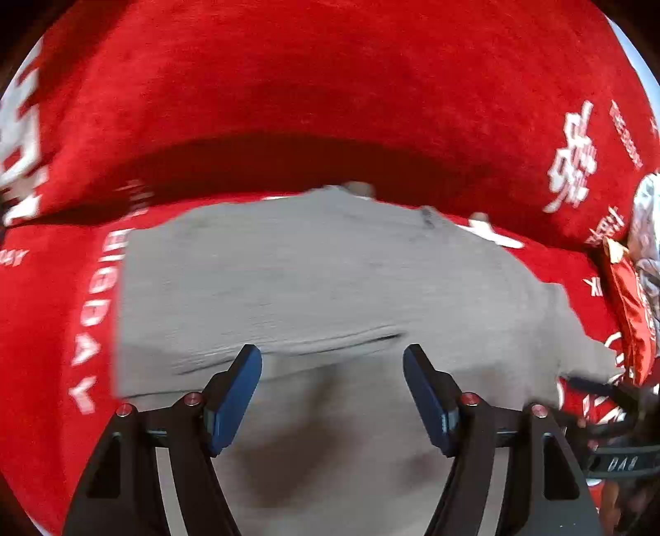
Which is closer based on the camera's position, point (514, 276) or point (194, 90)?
point (194, 90)

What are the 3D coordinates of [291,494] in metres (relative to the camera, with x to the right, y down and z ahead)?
(-0.025, 0.146, 0.125)

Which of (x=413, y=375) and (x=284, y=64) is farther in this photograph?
(x=284, y=64)

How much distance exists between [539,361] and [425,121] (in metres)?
0.291

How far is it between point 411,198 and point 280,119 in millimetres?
182

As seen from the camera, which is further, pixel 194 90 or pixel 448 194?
pixel 448 194

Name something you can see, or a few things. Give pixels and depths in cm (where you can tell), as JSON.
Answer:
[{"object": "red cloth", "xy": [330, 83], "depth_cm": 16.4}, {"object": "red crinkly packet", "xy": [631, 297]}]

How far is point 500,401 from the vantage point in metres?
0.181

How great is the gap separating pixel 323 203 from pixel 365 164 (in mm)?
61

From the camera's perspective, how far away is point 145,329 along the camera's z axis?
159mm

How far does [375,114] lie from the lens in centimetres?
19.1

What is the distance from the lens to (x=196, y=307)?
0.177m

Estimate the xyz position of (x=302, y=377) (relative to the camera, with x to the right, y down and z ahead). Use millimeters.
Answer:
(-19, 69, 168)

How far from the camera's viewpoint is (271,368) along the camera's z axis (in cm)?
16.7

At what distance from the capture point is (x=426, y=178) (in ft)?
0.859

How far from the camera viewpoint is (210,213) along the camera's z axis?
21.8cm

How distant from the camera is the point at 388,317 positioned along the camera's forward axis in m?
0.204

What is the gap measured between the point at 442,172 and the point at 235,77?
0.764ft
